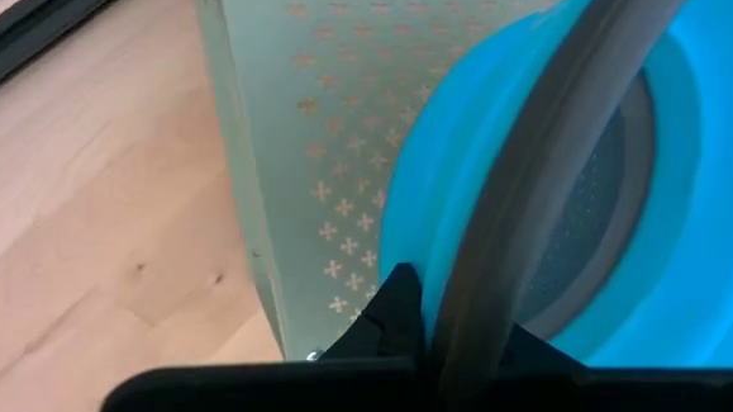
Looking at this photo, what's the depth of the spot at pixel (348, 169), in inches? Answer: It's 6.2 inches away.
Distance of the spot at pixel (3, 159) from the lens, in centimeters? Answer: The spot at pixel (3, 159) sits about 23.9 centimeters away.
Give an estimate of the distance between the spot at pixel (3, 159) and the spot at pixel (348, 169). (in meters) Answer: I get 0.217 meters.
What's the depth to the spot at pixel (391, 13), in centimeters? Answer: The depth is 15.2 centimeters.
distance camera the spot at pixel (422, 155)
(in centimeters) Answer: It's roughly 12.4 centimeters from the lens.
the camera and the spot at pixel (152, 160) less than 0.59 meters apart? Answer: yes
